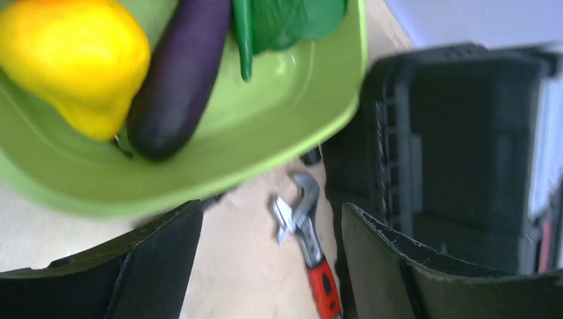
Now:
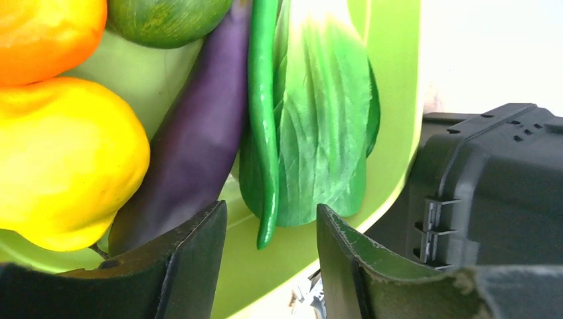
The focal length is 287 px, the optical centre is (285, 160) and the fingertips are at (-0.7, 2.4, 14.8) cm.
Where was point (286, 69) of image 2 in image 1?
out of view
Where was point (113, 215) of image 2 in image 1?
[130, 101]
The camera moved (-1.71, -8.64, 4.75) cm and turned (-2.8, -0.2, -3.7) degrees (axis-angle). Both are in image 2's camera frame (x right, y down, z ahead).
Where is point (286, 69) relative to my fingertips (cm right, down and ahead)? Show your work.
In image 1: out of view, so can't triangulate
Depth by eye ≈ 17.5 cm
Right of the camera = (x - centre x) · depth / focal length = (286 - 285) · 17.5 / 287 = 0.1 cm
Down from the camera = (y - centre y) · depth / focal length = (69 - 160) · 17.5 / 287 = -5.5 cm
From the fingertips = (right, down, depth) - fingertips = (0.1, -5.5, 17.5) - (-0.7, 2.4, 14.8) = (0.8, -7.9, 2.7) cm
Between the fingers? no
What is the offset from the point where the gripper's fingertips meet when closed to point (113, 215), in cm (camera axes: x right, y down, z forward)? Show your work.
In image 1: (130, 101)
Lens distortion: small
Without the rotation = (130, 101) rotated by (2.8, 0.2, 3.7) degrees = (134, 76)
Shift in y = 76 - 215 = -139 px
Pixels from centre = 76 - 160 = -84 px
Depth = (focal length · move down - pixels from centre · move ahead) / shift = (287 · (-8.64) - (-84) · 4.75) / (-139) = (-2479.68 - (-399)) / (-139) = -2080.68 / (-139) = 15.0 cm
Right of the camera = (x - centre x) · depth / focal length = (113 - 285) · 15.0 / 287 = -9.0 cm
Down from the camera = (y - centre y) · depth / focal length = (215 - 160) · 15.0 / 287 = 2.9 cm
From the fingertips = (right, down, depth) - fingertips = (-9.0, 2.9, 15.0) - (-0.7, 2.4, 14.8) = (-8.3, 0.5, 0.2) cm
Between the fingers? no
